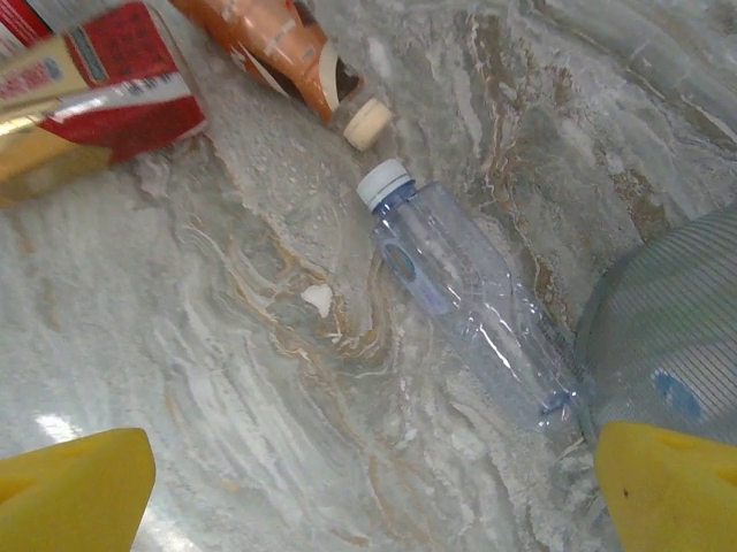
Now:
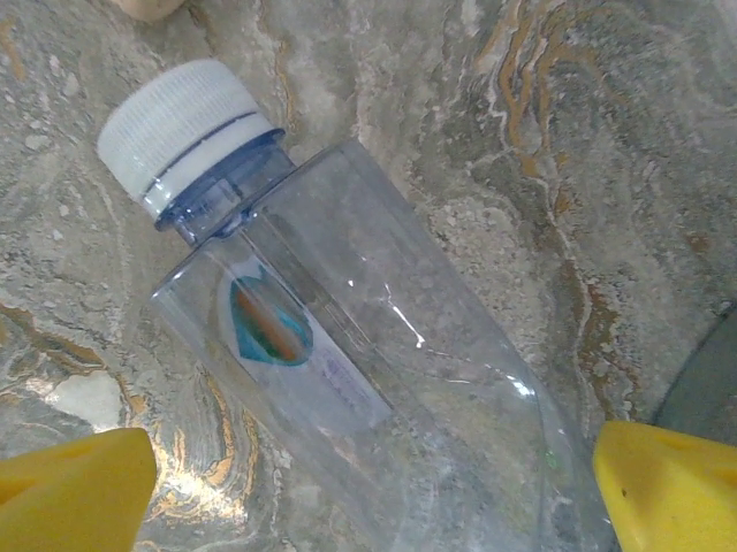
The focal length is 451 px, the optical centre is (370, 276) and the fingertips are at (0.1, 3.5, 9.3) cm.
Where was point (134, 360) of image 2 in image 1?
[339, 280]
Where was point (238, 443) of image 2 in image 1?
[380, 322]
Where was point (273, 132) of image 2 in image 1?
[411, 181]
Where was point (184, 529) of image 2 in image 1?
[353, 363]
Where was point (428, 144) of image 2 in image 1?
[462, 197]
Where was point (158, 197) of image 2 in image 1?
[376, 200]
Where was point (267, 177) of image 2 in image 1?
[410, 193]
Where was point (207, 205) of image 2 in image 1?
[392, 202]
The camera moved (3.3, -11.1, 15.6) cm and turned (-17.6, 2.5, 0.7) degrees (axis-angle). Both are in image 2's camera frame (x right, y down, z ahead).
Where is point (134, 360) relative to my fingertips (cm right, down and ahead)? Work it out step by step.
Same point in image 1: (339, 280)
Lens distortion: small
Corrected for the turn = (339, 280) rotated by (17.6, -2.5, -0.7) degrees = (316, 138)
Parallax in y = 138 − 360 = -222 px
Pixels from centre = 138 − 276 = -138 px
Depth = (focal length × move down − pixels from centre × move ahead) / parallax = (451 × (-11.1) − (-138) × 15.6) / (-222) = (-5006.1 − (-2152.8)) / (-222) = -2853.3 / (-222) = 12.9 cm
Right of the camera = (x − centre x) × depth / focal length = (134 − 370) × 12.9 / 451 = -6.8 cm
Down from the camera = (y − centre y) × depth / focal length = (360 − 276) × 12.9 / 451 = 2.4 cm
Offset = (right, down, depth) − fingertips = (-6.8, 2.4, 12.9) − (0.1, 3.5, 9.3) = (-6.9, -1.1, 3.6) cm
Between the fingers? no
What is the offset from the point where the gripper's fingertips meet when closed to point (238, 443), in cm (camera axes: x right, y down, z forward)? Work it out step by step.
Same point in image 1: (380, 322)
Lens distortion: small
Corrected for the turn = (380, 322) rotated by (17.6, -2.5, -0.7) degrees = (360, 182)
Parallax in y = 182 − 443 = -261 px
Pixels from centre = 182 − 276 = -94 px
Depth = (focal length × move down − pixels from centre × move ahead) / parallax = (451 × (-11.1) − (-94) × 15.6) / (-261) = (-5006.1 − (-1466.4)) / (-261) = -3539.7 / (-261) = 13.6 cm
Right of the camera = (x − centre x) × depth / focal length = (238 − 370) × 13.6 / 451 = -4.0 cm
Down from the camera = (y − centre y) × depth / focal length = (443 − 276) × 13.6 / 451 = 5.0 cm
Offset = (right, down, depth) − fingertips = (-4.0, 5.0, 13.6) − (0.1, 3.5, 9.3) = (-4.1, 1.5, 4.3) cm
Between the fingers? no
